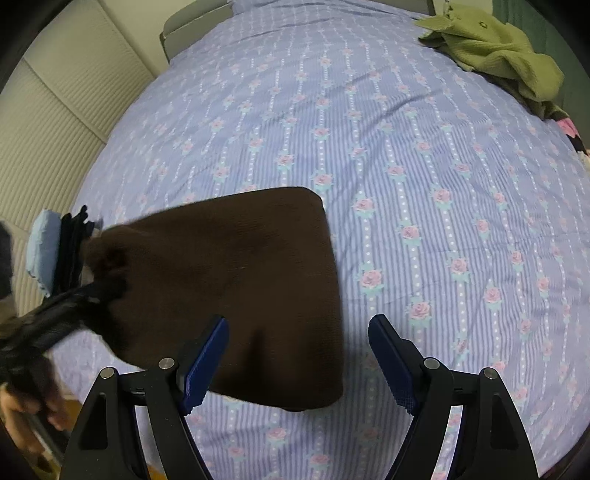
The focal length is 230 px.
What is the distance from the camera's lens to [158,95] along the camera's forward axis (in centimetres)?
63.2

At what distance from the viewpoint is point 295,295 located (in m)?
0.201

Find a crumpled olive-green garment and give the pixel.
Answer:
(494, 48)

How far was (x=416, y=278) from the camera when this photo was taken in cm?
21.4

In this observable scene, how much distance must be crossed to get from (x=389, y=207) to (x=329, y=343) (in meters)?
0.164

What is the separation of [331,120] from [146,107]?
0.824 meters

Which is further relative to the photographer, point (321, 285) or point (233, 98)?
point (233, 98)

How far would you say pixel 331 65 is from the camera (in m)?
0.368

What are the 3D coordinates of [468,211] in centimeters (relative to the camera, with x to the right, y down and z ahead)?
(20.9, -5.2, 21.6)

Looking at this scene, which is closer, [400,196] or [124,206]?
[400,196]

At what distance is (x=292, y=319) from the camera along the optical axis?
19.4cm

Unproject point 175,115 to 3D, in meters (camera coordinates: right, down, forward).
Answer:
(-0.325, -0.370, 0.462)

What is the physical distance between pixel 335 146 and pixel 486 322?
11.52 inches

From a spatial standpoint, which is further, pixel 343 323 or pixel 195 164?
pixel 195 164

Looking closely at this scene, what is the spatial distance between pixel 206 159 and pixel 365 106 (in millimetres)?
281

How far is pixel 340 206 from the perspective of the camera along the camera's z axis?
0.849ft

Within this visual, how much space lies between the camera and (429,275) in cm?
21.0

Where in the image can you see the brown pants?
[240,281]

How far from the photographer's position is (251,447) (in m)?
0.192
